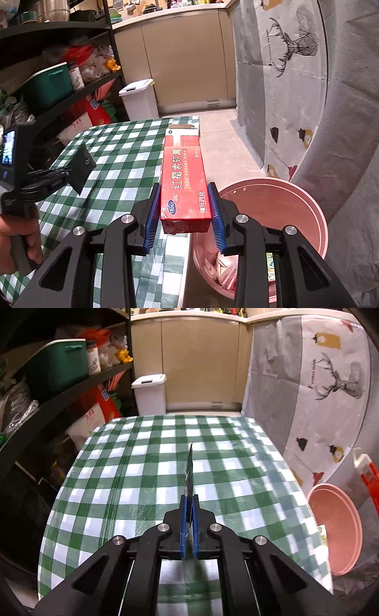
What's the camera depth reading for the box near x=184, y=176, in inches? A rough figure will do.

5 inches

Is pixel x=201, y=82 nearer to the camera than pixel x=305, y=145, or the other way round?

pixel x=305, y=145

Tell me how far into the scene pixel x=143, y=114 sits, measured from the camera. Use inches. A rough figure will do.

41 inches

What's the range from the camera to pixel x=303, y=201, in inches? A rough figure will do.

11 inches

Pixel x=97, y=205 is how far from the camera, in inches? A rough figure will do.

11 inches

